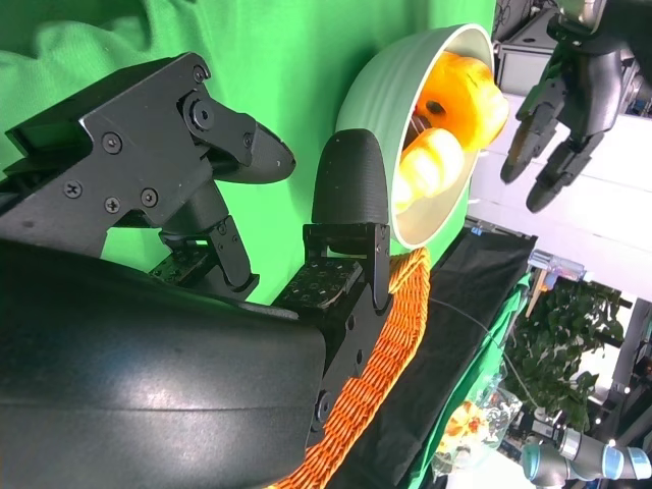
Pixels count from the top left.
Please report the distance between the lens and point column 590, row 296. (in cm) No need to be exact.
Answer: 419
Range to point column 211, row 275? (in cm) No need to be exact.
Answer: 15
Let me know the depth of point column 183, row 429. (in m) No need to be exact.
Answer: 0.07
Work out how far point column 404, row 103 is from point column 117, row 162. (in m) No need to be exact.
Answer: 0.25
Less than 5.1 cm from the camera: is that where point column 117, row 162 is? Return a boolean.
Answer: False
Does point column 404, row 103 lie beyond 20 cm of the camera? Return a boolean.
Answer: True
